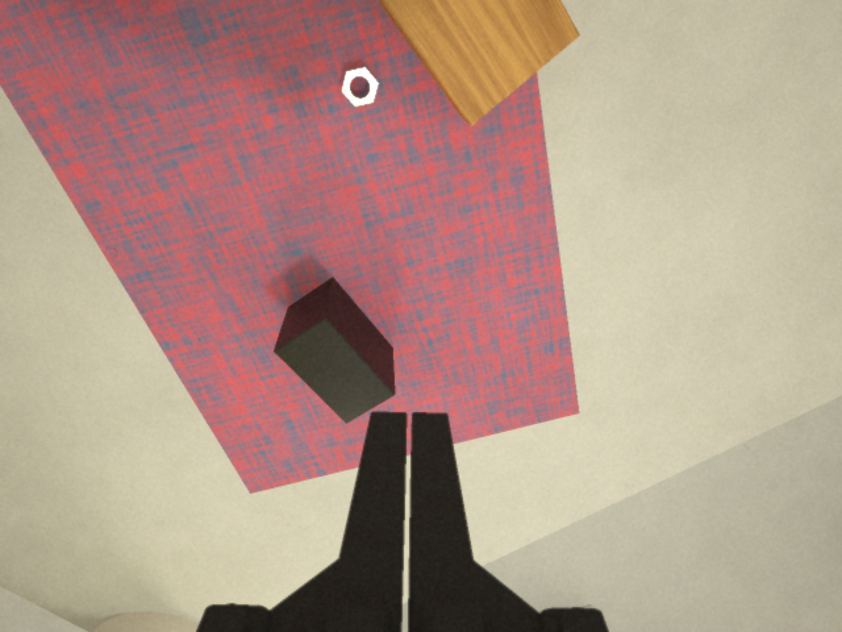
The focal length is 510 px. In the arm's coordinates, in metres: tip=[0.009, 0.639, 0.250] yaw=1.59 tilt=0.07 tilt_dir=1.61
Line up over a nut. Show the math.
Nut: at (349, 91)
Where the gripper would land: (390, 213)
Error right in the picture ≈ -0.016 m
Error up in the picture ≈ 0.052 m
Picture right, in the arm's axes = (cos(yaw), sin(yaw)) = (cos(1.59), sin(1.59)) = (-0.019, 1.000)
Picture up, in the arm's axes = (-sin(yaw), cos(yaw)) = (-1.000, -0.019)
Move = error right * picture right + error up * picture up = -0.016 * (-0.019, 1.000) + 0.052 * (-1.000, -0.019) = (-0.052, -0.017) m
Target = tip + move = (0.009, 0.639) + (-0.052, -0.017) = (-0.043, 0.622) m
Distance to move = sqrt((-0.052)^2 + (-0.017)^2) = 0.055 m
Lined up before moving (within 0.02 m)? 0.055 >= 0.02, so no
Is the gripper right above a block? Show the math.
Block: at (337, 350)
Where the gripper would land: (390, 213)
Error right in the picture ≈ -0.024 m
Error up in the picture ≈ -0.048 m
Picture right, in the arm's axes = (cos(yaw), sin(yaw)) = (cos(1.59), sin(1.59)) = (-0.019, 1.000)
Picture up, in the arm's axes = (-sin(yaw), cos(yaw)) = (-1.000, -0.019)
Move = error right * picture right + error up * picture up = -0.024 * (-0.019, 1.000) + (-0.048) * (-1.000, -0.019) = (0.048, -0.023) m
Target = tip + move = (0.009, 0.639) + (0.048, -0.023) = (0.057, 0.616) m
Distance to move = sqrt(0.048^2 + (-0.023)^2) = 0.053 m
Lined up (within 0.02 m)? 0.053 >= 0.02, so no
